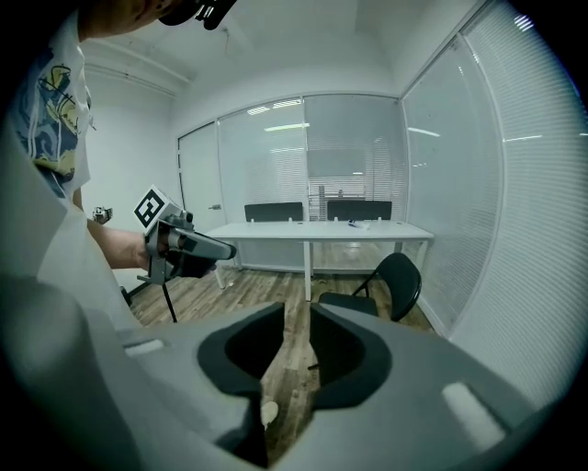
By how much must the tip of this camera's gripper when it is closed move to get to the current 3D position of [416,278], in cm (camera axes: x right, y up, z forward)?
(50.6, -12.8, 34.0)

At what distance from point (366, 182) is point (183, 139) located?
3028 mm

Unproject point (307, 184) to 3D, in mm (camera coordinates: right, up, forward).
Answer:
(145, 605, 1617)

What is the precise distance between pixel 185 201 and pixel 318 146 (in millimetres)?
2392

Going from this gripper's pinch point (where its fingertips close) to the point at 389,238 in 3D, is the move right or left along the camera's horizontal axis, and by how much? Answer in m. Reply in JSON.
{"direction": "right", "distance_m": 0.800}

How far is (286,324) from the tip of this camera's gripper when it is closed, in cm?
128.1

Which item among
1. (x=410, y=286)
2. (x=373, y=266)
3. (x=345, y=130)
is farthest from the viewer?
(x=373, y=266)

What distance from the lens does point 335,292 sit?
4.954ft

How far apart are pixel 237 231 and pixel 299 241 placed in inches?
29.14

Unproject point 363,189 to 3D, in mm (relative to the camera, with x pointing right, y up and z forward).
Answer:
(806, 526, 1502)

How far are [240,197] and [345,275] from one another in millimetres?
1827

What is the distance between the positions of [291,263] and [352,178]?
4.543 feet

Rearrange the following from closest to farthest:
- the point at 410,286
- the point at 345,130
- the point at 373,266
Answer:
the point at 410,286
the point at 345,130
the point at 373,266

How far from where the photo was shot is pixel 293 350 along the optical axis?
88.2 cm

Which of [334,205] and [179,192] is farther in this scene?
[179,192]

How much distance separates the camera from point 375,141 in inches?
51.64

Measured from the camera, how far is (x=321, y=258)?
1882 millimetres

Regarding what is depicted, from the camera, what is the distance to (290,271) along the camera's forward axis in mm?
2000

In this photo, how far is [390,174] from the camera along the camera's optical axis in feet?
4.547

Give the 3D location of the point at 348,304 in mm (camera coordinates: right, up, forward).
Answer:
(358, -468, 839)

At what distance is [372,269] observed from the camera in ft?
5.875

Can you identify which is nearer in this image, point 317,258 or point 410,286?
point 410,286

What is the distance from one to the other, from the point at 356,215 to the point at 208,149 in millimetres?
2340

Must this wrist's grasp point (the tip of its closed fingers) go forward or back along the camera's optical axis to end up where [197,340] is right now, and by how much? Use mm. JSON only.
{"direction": "back", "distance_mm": 62}

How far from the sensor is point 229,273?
2.005 metres

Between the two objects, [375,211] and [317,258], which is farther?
[317,258]

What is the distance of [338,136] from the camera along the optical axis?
1387 mm
